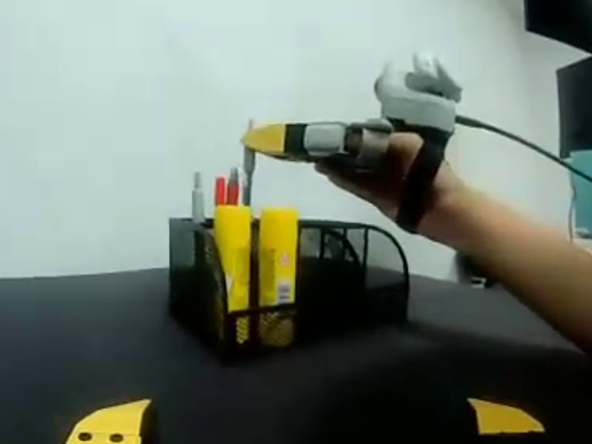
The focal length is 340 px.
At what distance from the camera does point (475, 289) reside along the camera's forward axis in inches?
19.82

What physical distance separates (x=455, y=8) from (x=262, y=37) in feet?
3.19

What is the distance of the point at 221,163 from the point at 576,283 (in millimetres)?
606

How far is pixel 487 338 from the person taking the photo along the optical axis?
279 mm

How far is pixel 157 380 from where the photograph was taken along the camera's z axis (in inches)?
7.52

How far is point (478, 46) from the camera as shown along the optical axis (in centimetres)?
118.7

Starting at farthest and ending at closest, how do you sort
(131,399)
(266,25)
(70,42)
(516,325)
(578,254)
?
(266,25) > (70,42) > (516,325) > (578,254) > (131,399)

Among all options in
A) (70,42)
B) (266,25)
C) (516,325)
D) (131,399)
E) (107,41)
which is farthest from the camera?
(266,25)

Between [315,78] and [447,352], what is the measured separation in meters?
0.69

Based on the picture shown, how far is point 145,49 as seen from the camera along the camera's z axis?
53.9 cm

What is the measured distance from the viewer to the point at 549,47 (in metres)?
1.49

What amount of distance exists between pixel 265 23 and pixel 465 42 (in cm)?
92.5

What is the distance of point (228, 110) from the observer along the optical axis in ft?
2.15

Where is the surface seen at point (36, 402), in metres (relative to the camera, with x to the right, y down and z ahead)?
(-0.153, 0.099, 0.134)

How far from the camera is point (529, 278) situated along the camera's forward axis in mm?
218

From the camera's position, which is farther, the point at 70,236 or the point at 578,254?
the point at 70,236

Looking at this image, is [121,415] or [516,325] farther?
[516,325]

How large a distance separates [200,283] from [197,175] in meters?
0.09

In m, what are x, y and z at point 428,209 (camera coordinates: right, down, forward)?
(0.106, -0.012, 0.260)

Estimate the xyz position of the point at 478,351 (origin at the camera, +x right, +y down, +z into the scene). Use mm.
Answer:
(158, 108, 249)

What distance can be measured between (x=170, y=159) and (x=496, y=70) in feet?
4.79

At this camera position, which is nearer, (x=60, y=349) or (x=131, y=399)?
(x=131, y=399)

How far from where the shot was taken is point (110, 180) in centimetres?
52.8
